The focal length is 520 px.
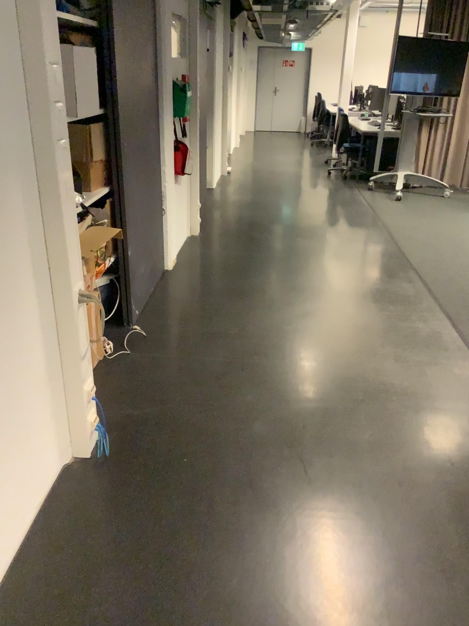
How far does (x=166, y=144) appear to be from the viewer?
3.62 m

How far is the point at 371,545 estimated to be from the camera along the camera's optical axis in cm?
176

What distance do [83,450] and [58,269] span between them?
30.4 inches

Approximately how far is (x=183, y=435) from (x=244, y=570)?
2.34ft

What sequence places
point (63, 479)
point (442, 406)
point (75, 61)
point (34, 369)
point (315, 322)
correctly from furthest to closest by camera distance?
point (315, 322)
point (442, 406)
point (75, 61)
point (63, 479)
point (34, 369)

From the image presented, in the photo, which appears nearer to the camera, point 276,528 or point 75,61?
point 276,528

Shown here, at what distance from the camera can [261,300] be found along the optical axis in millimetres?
3646

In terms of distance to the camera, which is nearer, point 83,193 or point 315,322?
point 83,193

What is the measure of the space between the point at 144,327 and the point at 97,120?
50.2 inches

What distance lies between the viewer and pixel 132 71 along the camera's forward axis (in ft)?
9.12

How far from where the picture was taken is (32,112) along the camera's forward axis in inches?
60.9

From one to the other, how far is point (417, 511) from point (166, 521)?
0.92 metres

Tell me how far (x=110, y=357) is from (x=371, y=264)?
2533 millimetres

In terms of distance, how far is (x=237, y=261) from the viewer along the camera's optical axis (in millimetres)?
4383

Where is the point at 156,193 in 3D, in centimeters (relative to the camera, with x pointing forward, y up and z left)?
(327, 71, 49)

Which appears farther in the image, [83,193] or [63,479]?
[83,193]

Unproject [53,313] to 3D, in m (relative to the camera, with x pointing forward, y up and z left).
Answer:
(1.83, -0.02, 0.63)

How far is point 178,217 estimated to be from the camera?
4.34 meters

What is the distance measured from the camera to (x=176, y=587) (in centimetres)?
161

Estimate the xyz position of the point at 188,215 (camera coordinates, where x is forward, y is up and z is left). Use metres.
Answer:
(4.91, 0.86, 0.43)

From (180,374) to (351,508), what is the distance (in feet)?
3.78

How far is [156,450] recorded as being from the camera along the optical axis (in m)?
2.18

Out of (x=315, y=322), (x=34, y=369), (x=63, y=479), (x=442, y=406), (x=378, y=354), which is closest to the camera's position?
(x=34, y=369)
